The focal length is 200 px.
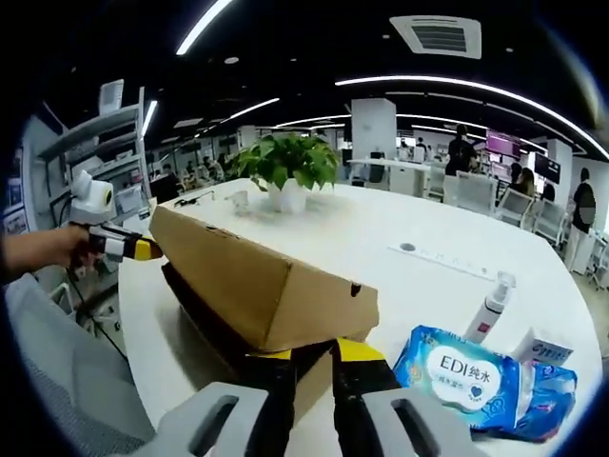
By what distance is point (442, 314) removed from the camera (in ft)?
0.868

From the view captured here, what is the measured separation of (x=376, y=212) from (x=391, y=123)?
211.50 inches

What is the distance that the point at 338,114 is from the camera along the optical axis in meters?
5.157

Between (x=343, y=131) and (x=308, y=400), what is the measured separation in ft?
21.019

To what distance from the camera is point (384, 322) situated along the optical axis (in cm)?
26.9

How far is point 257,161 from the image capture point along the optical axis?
2.001 feet

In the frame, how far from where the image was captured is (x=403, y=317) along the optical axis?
0.273 meters

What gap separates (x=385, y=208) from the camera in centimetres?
75.0

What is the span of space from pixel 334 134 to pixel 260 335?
6.471 m

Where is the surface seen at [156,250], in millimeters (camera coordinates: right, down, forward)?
(-222, 9, 221)

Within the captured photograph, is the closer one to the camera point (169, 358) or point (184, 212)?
point (169, 358)

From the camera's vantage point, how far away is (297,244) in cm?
50.5

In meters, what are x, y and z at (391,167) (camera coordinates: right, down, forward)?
(1.196, -1.194, 2.775)

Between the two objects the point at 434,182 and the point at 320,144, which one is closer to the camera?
the point at 320,144

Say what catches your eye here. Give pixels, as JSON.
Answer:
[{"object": "spray bottle", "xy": [488, 309]}, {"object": "blue tissue pack", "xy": [466, 376]}]

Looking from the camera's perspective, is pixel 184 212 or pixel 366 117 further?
pixel 366 117

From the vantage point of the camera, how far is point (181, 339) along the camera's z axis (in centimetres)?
23.5

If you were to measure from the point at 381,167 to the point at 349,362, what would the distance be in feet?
16.017
